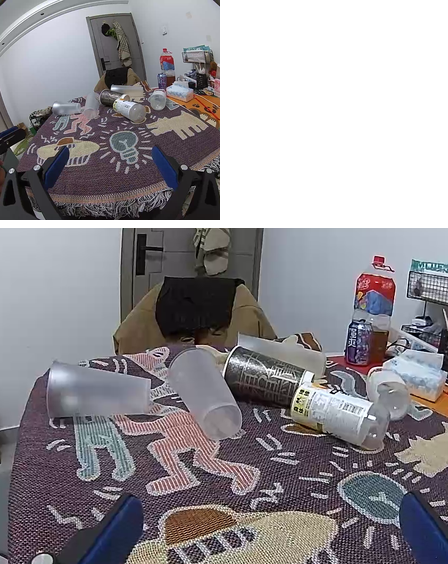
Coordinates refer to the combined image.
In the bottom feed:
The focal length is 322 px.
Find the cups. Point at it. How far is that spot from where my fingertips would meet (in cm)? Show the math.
Where the fingertips would meet: at (268, 488), depth ≈ 13.1 cm
Cups: at (205, 393), depth ≈ 42.2 cm
Ahead = object depth - fingertip depth = 42.2 - 13.1 = 29.1 cm
Right of the fingertips ≈ -8.5 cm
Down from the fingertips ≈ -4.9 cm
Distance = sqrt(ahead^2 + right^2 + down^2) = sqrt(29.1^2 + (-8.5)^2 + (-4.9)^2) = 30.7 cm
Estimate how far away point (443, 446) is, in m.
0.442
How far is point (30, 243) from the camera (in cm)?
117.5
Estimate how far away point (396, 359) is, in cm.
68.9
